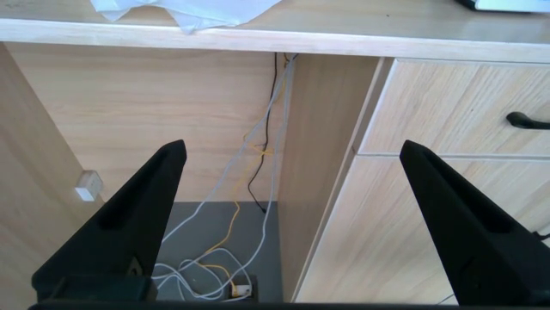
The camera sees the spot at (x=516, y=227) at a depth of 8.3 cm.
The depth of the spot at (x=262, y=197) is 121.2 cm.
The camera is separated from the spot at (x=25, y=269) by 80.4 cm.
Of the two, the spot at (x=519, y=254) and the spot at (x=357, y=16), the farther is the spot at (x=357, y=16).
